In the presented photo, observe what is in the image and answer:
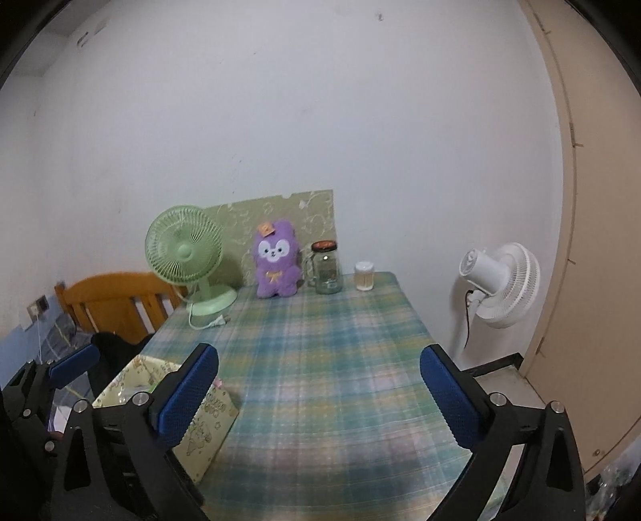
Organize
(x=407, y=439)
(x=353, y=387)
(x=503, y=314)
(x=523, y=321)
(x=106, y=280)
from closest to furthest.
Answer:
(x=407, y=439)
(x=353, y=387)
(x=503, y=314)
(x=106, y=280)
(x=523, y=321)

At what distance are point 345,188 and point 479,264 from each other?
1.516 ft

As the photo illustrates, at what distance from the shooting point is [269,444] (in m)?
0.30

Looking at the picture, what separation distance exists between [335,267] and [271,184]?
31.5cm

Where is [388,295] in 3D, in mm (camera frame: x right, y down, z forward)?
(194, 53, 664)

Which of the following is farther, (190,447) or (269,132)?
(269,132)

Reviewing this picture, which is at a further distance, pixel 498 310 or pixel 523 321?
pixel 523 321

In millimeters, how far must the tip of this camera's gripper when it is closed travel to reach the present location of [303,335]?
429

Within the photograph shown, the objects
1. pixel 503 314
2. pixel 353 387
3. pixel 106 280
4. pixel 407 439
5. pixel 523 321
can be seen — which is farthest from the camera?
pixel 523 321

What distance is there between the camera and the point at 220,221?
0.74 meters

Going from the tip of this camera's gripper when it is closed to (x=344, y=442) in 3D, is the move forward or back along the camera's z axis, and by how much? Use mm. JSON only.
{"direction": "forward", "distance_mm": 166}

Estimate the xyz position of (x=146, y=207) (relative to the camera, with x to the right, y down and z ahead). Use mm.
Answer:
(-610, -245, 698)

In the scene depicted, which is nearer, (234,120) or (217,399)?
(217,399)

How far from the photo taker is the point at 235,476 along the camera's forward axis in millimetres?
246

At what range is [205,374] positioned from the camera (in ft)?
0.30

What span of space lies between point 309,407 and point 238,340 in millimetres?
263

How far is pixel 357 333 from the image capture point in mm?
531

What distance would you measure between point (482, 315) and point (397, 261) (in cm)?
35.0

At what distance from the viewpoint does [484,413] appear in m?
0.06

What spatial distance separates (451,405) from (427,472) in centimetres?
27.2

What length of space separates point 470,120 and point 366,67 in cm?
39.0

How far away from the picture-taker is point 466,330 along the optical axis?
0.77m

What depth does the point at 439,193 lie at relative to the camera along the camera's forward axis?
0.71 m

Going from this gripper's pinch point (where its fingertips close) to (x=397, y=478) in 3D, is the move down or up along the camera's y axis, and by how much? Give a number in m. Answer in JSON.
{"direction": "down", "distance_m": 0.225}

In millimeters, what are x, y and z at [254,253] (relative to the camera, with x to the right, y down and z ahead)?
(-194, -68, 725)

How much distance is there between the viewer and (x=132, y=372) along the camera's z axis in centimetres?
33.0

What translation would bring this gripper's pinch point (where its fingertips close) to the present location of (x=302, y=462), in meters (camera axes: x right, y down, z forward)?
(-0.023, 0.221, 0.141)
